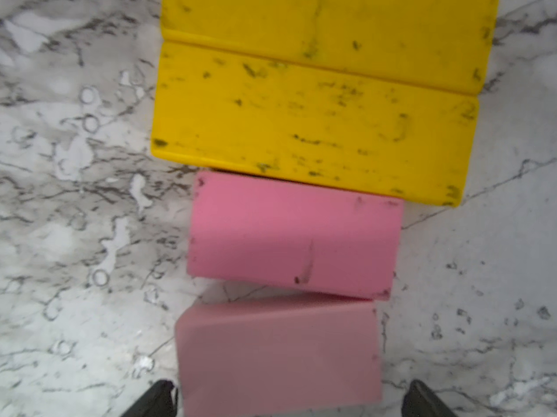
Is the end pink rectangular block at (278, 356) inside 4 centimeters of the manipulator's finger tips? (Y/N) Y
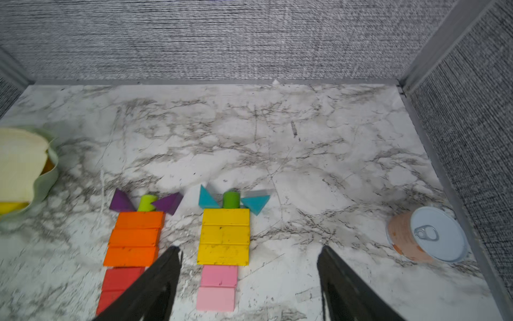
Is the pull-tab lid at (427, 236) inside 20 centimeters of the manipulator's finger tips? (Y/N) N
